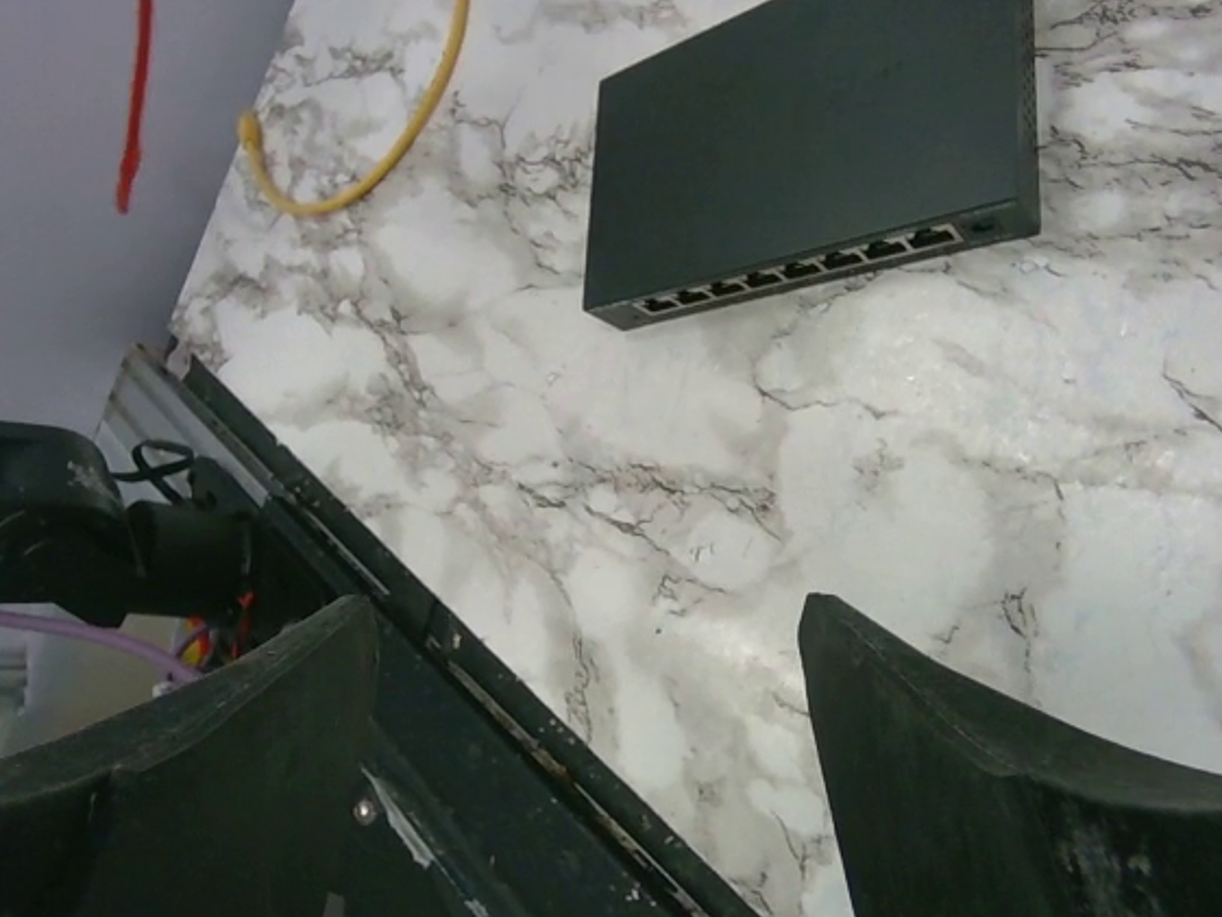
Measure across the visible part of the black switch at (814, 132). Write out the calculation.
True size ≈ 15.8 cm
Edges: (594, 184), (1033, 82)
Apparent size = √((1033 - 594)² + (184 - 82)²) = 451 px
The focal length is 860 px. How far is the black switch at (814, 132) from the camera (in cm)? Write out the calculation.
Depth = focal length · true size / apparent size = 860 · 15.8 / 451 = 30.1 cm
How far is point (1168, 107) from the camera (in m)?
0.234
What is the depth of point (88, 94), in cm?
58.9
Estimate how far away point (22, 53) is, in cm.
55.7
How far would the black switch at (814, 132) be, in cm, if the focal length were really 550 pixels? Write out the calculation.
Depth = focal length · true size / apparent size = 550 · 15.8 / 451 = 19.3 cm
